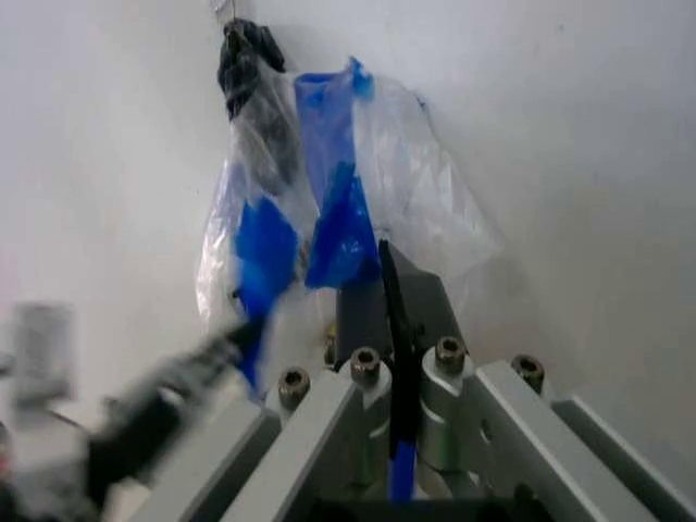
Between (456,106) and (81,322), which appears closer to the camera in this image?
(456,106)

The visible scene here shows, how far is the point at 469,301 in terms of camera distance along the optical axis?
0.367 meters

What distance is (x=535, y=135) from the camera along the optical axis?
305 millimetres

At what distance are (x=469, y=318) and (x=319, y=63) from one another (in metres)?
0.242

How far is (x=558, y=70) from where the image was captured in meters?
0.285

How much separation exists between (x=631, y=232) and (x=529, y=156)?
106 mm

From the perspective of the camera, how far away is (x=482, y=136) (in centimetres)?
31.5

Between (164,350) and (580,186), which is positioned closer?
(580,186)

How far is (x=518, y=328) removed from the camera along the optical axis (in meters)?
0.368

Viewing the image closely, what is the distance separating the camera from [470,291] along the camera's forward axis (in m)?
0.364

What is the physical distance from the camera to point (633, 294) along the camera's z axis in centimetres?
33.1

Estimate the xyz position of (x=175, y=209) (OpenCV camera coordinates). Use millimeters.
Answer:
(-201, -49, 420)

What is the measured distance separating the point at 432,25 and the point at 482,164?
0.101m

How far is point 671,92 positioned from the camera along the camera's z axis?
0.897 feet

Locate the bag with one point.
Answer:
[326, 218]

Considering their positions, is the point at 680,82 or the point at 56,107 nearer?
the point at 680,82

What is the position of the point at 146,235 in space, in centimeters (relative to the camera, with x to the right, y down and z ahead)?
(-25.0, -2.7, 44.4)

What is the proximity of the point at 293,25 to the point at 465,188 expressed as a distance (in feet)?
0.639
